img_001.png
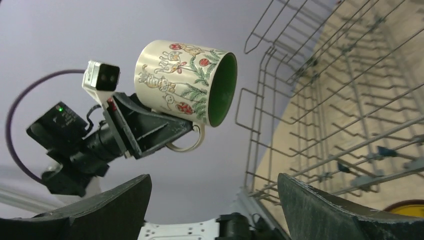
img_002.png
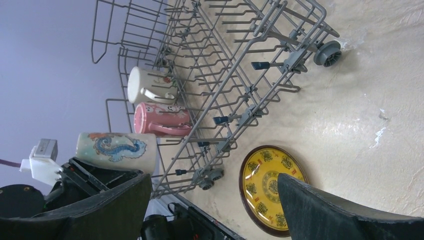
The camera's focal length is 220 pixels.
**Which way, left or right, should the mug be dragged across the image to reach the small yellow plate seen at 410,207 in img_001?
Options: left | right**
right

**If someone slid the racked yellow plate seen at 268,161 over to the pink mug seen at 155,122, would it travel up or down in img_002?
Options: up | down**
up

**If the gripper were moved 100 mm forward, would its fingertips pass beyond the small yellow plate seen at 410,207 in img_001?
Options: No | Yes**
Yes

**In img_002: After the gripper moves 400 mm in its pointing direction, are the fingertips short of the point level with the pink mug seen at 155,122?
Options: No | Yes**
No

